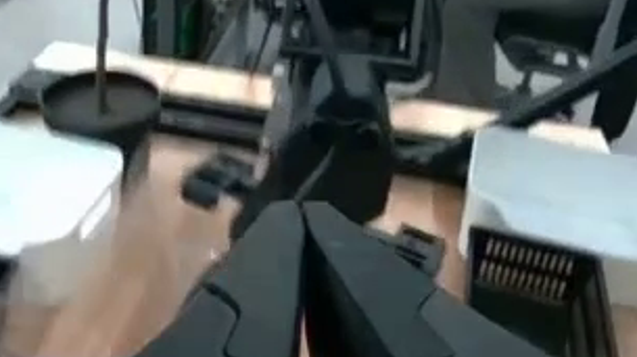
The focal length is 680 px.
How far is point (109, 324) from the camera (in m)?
0.56
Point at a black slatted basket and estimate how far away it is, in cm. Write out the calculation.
Pixel: (533, 287)
Endpoints: (470, 280), (609, 317)
Apparent span = sqrt((609 - 470)**2 + (317 - 280)**2) = 144 px
Physical span ~ 12.3 cm
Depth = focal length * physical span / apparent span = 680 * 12.3 / 144 = 58.1 cm
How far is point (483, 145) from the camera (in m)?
0.70
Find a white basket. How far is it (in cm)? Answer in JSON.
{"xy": [590, 203], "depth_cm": 66.3}
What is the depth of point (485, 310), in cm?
60.9
